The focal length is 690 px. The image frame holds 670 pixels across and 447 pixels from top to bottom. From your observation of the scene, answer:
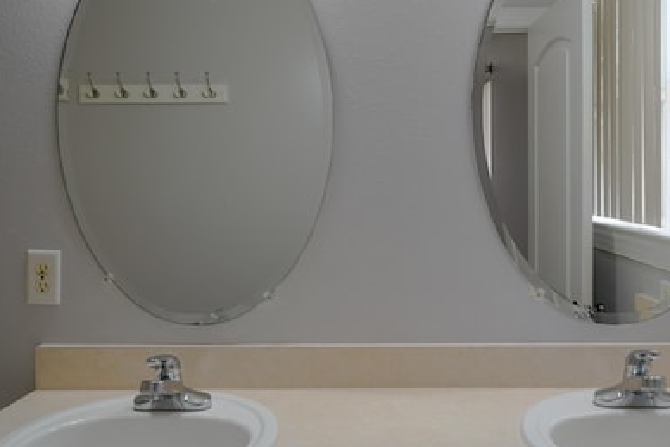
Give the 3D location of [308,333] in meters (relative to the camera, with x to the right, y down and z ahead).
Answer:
(-0.05, 0.24, 1.49)

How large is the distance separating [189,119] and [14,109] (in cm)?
37

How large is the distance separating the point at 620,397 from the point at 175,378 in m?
0.85

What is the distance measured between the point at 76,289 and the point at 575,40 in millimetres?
1183

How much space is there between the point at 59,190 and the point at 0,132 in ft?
0.58

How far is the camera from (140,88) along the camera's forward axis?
152 centimetres

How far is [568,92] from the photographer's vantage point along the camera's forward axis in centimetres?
142

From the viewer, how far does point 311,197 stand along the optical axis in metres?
1.48

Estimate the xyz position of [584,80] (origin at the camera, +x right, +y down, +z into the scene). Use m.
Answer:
(0.52, -0.30, 1.41)

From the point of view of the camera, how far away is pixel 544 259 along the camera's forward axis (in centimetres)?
143

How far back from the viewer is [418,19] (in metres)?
1.45

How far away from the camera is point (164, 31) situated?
1.51 metres

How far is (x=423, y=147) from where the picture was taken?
4.78 feet

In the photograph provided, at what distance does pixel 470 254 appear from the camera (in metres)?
1.45

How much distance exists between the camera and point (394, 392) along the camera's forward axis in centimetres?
143

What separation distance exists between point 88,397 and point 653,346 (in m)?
1.18

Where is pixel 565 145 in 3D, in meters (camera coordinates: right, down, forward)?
(0.49, -0.16, 1.42)

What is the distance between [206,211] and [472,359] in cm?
65
